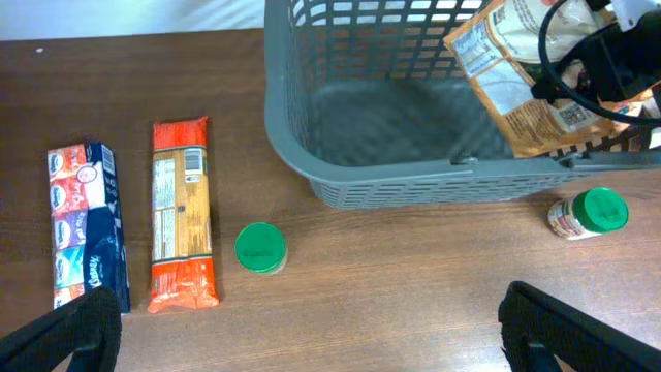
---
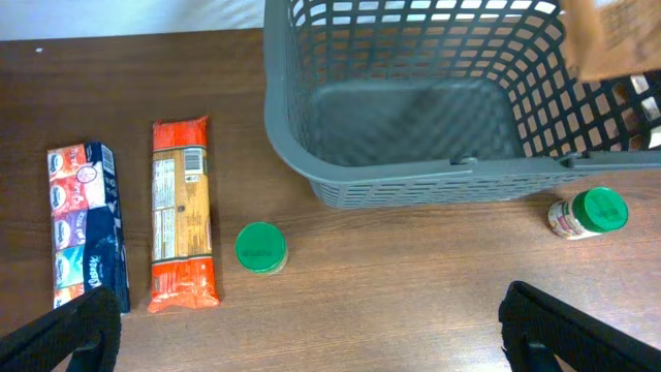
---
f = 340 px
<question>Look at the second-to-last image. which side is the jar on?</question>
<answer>right</answer>
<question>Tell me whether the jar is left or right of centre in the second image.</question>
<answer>right</answer>
